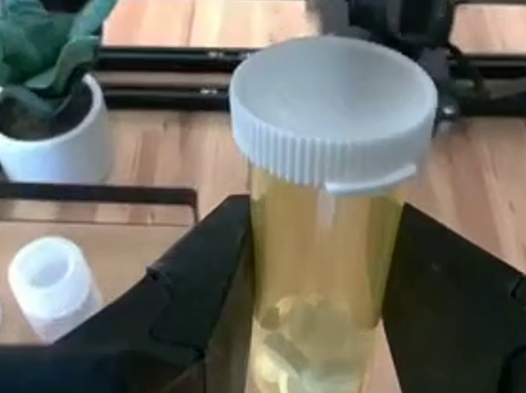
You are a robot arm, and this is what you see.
1. Compared with panning right, does panning the camera left carry more or less chance of the potted plant blocking the middle of the view?
A. more
B. less
A
2. If you cropped inward from the left edge of this photo, which would be cut off first, the white cap at 333,97 or the potted plant?
A. the potted plant
B. the white cap
A
3. Suppose a depth-based mist overlay is applied to the picture. Which of the white cap at 333,97 or the potted plant would be hidden less by the mist?
A. the potted plant
B. the white cap
B
